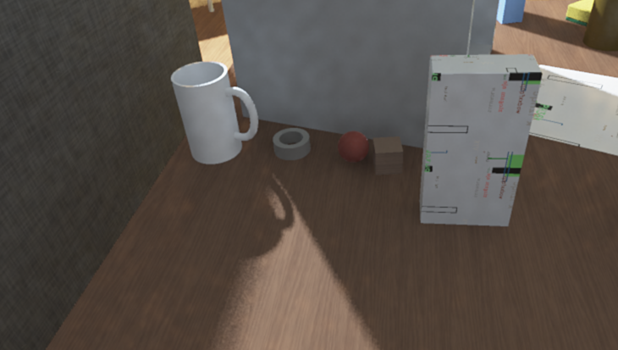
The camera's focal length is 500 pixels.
Input: Give me the range from the camera to the box @ (476, 136).
A. 461mm
B. 244mm
Output: A
Input: Out of the spot at pixel (609, 16) and the ball @ (353, 147), which is closer in?
A. the ball @ (353, 147)
B. the spot at pixel (609, 16)
Output: A
Input: the mug @ (211, 111) or the spot at pixel (297, 243) nearer to camera
A. the spot at pixel (297, 243)
B. the mug @ (211, 111)
Output: A
Input: What's the depth of the spot at pixel (510, 56) in this frame?
A. 200mm
B. 134mm
C. 441mm
D. 297mm
Output: C
Input: Which one's nearer, the spot at pixel (245, 65) or the spot at pixel (439, 205)?
A. the spot at pixel (439, 205)
B. the spot at pixel (245, 65)
Output: A
